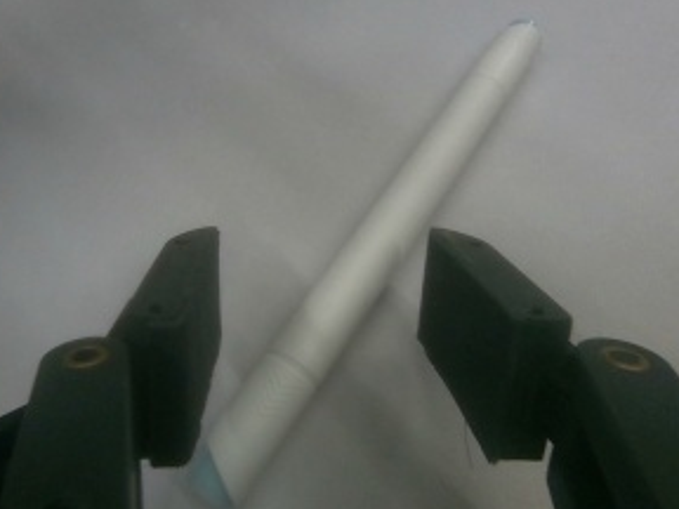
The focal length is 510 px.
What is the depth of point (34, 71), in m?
0.158
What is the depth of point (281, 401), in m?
0.098
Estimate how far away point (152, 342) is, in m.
0.067
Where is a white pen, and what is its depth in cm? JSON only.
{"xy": [253, 425], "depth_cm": 9.6}
